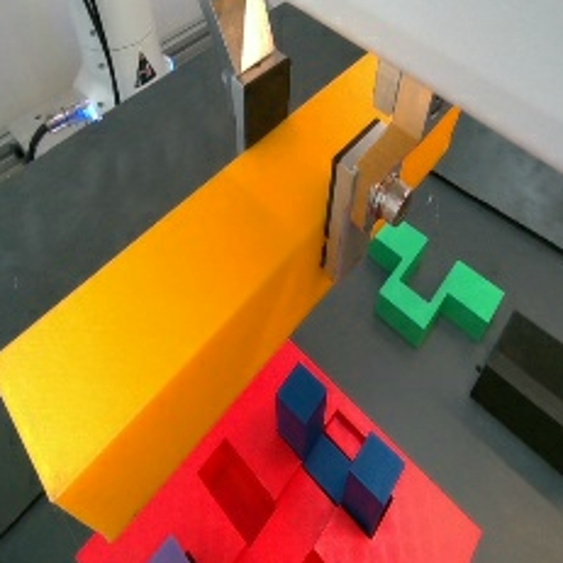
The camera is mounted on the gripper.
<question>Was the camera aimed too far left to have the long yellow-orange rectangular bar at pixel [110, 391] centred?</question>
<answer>no</answer>
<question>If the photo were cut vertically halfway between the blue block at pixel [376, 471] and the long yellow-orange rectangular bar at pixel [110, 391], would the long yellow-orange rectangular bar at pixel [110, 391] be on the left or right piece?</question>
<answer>left</answer>
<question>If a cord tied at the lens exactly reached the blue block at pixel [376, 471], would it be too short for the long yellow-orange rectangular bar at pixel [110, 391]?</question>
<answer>no</answer>
